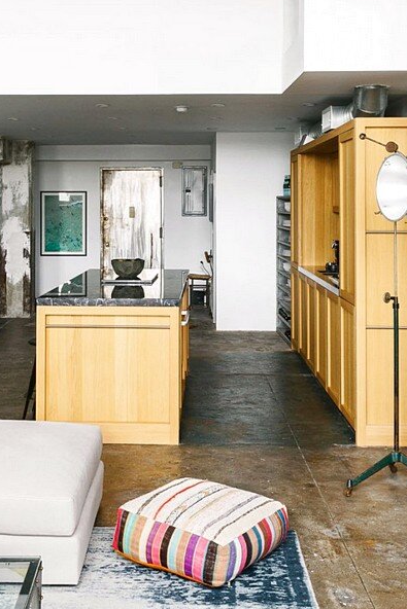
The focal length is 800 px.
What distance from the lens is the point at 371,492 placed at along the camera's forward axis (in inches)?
193

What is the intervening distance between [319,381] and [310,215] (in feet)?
6.12

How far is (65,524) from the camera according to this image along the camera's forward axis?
136 inches

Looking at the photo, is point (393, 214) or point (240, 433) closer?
point (393, 214)

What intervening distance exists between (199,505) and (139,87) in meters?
3.43

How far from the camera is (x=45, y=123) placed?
8992 millimetres

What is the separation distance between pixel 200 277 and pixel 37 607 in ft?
26.3

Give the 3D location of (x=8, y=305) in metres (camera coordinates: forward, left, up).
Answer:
(12.20, 2.99, 0.00)

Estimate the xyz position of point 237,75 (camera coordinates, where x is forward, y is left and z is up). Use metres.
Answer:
(6.06, -0.27, 1.79)

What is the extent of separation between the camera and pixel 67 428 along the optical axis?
422 centimetres

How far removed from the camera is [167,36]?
5982 mm

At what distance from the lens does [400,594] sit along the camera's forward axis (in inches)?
145

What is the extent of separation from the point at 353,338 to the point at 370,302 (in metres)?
0.30

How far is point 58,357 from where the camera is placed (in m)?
5.82

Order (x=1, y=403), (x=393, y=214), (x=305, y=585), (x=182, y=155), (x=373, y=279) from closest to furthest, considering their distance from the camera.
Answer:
(x=305, y=585) < (x=393, y=214) < (x=373, y=279) < (x=1, y=403) < (x=182, y=155)

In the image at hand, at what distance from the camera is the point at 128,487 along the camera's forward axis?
489cm

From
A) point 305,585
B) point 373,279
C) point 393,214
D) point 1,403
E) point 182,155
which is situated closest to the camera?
point 305,585

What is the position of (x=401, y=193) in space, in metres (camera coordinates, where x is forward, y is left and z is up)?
(4.42, -1.09, 0.62)

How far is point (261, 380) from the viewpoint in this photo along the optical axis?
7.86 m

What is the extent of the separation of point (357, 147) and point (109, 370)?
7.86ft

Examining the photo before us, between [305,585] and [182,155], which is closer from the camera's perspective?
[305,585]

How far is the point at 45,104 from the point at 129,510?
4.31 metres
